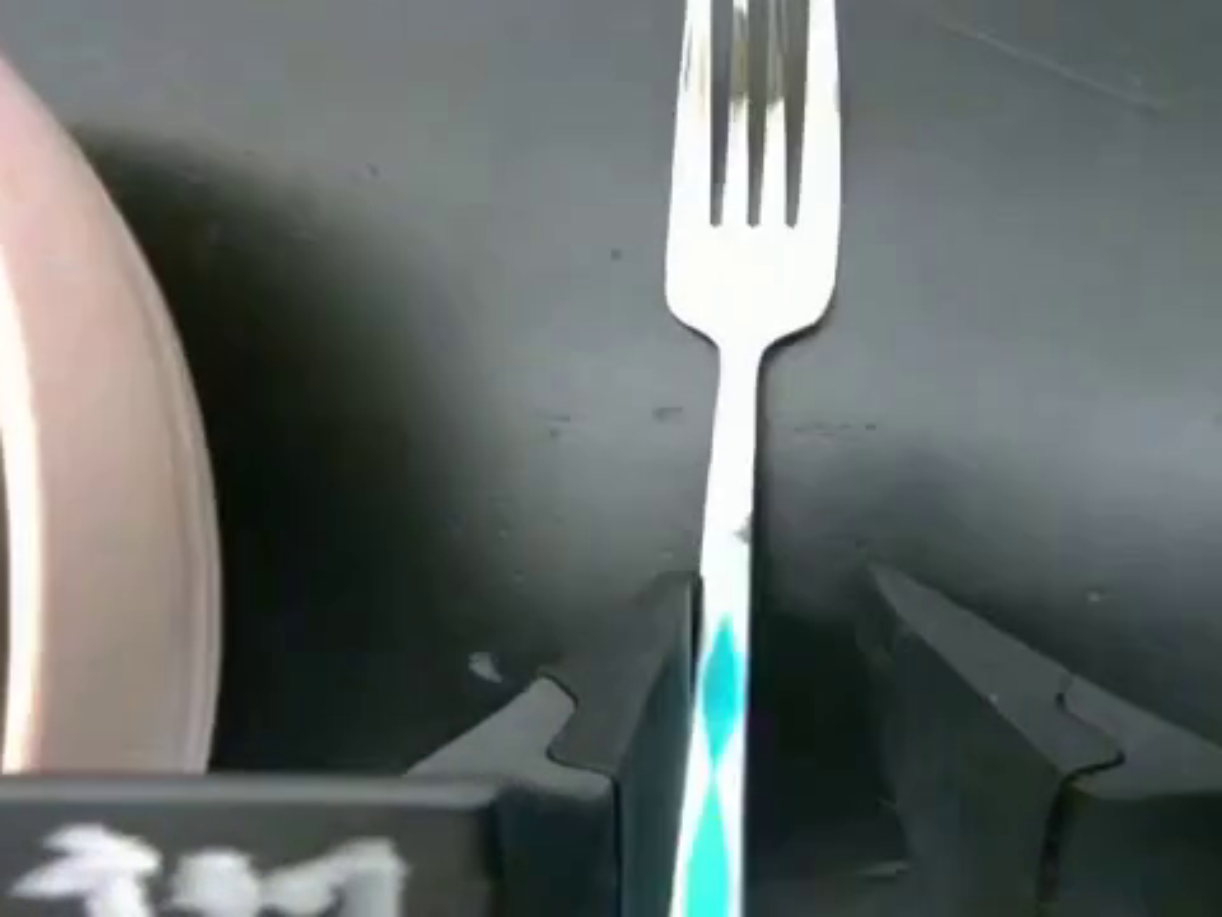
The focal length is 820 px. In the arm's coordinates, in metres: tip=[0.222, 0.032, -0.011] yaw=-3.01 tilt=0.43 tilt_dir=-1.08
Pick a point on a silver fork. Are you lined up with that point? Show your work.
Silver fork: at (752, 273)
Where the gripper would land: (777, 594)
Error right in the picture: about -0.003 m
Error up in the picture: about 0.045 m
Picture right, in the arm's axes = (cos(yaw), sin(yaw)) = (cos(-3.01), sin(-3.01)) = (-0.991, -0.131)
Picture up, in the arm's axes = (-sin(yaw), cos(yaw)) = (0.131, -0.991)
Move = error right * picture right + error up * picture up = -0.003 * (-0.991, -0.131) + 0.045 * (0.131, -0.991) = (0.009, -0.044) m
Target = tip + move = (0.222, 0.032) + (0.009, -0.044) = (0.231, -0.012) m
Length of the move = sqrt(0.009^2 + (-0.044)^2) = 0.045 m
Lined up (within 0.02 m)? 0.045 >= 0.02, so no
